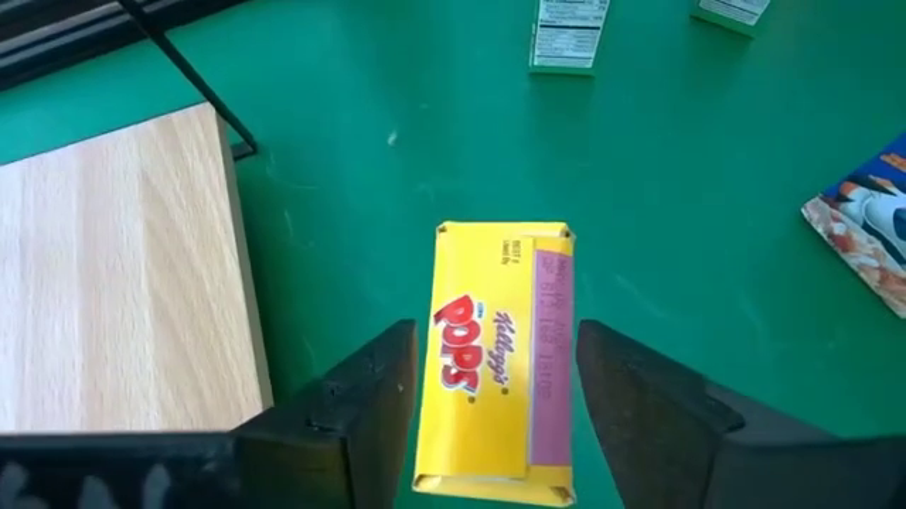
Can you tell me whether moving the gripper 10 cm forward would bring its fingertips beyond the wooden board at column 133, row 352? Write 1 for yes and 0 for no.
=> 1
Quick one: is the yellow cereal box at column 496, row 426 farther from the lens than the wooden board at column 133, row 352, or closer?
=> closer
In this photo, is the gripper on the right or the left side of the wooden board at column 133, row 352?
=> right
